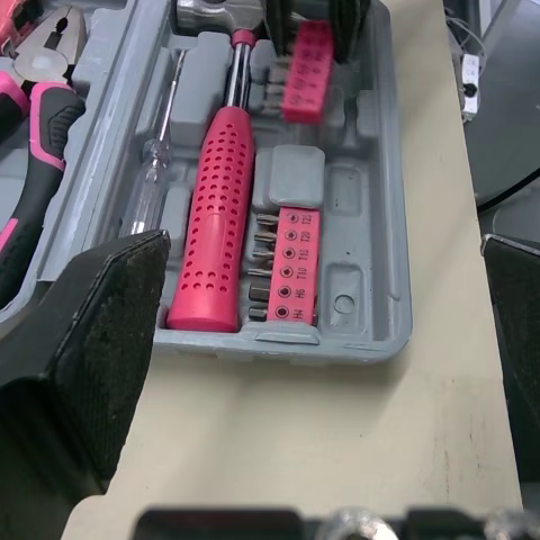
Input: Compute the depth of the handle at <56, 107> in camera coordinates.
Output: roughly 17.5 cm
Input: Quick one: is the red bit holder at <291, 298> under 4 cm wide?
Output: yep
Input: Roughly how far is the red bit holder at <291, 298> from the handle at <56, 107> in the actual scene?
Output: roughly 12.2 cm
